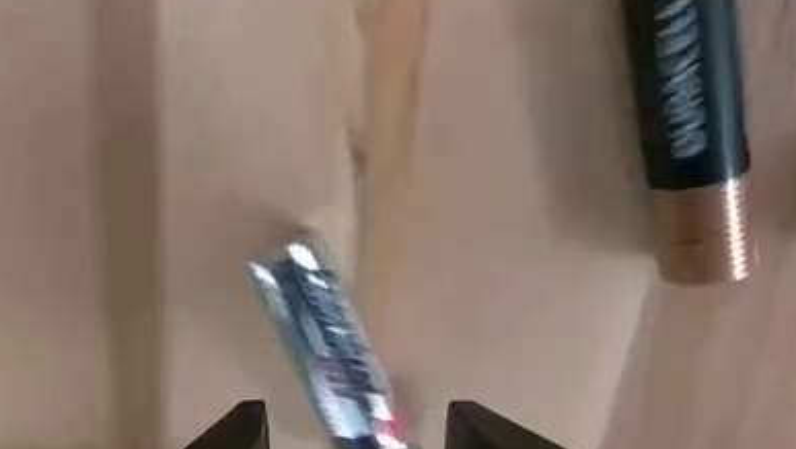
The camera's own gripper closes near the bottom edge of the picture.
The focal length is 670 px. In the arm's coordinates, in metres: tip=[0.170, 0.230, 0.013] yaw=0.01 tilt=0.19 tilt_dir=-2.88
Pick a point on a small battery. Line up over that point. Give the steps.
Small battery: pixel (334, 367)
Where the gripper would land: (378, 374)
Error right in the picture ≈ -0.008 m
Error up in the picture ≈ 0.002 m
Picture right, in the arm's axes = (cos(yaw), sin(yaw)) = (cos(0.01), sin(0.01)) = (1.000, 0.010)
Picture up, in the arm's axes = (-sin(yaw), cos(yaw)) = (-0.010, 1.000)
Move = error right × picture right + error up × picture up = -0.008 × (1.000, 0.010) + 0.002 × (-0.010, 1.000) = (-0.008, 0.002) m
New position = tip + move = (0.170, 0.230) + (-0.008, 0.002) = (0.162, 0.232) m
Distance to move = √((-0.008)² + 0.002²) = 0.008 m
Lined up already (within 0.02 m)? 0.008 < 0.02, so yes
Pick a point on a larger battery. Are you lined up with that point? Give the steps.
Larger battery: pixel (688, 112)
Where the gripper would land: (378, 374)
Error right in the picture ≈ 0.043 m
Error up in the picture ≈ 0.049 m
Picture right, in the arm's axes = (cos(yaw), sin(yaw)) = (cos(0.01), sin(0.01)) = (1.000, 0.010)
Picture up, in the arm's axes = (-sin(yaw), cos(yaw)) = (-0.010, 1.000)
Move = error right × picture right + error up × picture up = 0.043 × (1.000, 0.010) + 0.049 × (-0.010, 1.000) = (0.043, 0.049) m
New position = tip + move = (0.170, 0.230) + (0.043, 0.049) = (0.213, 0.279) m
Distance to move = √(0.043² + 0.049²) = 0.065 m
Lined up (within 0.02 m)? 0.065 ≥ 0.02, so no
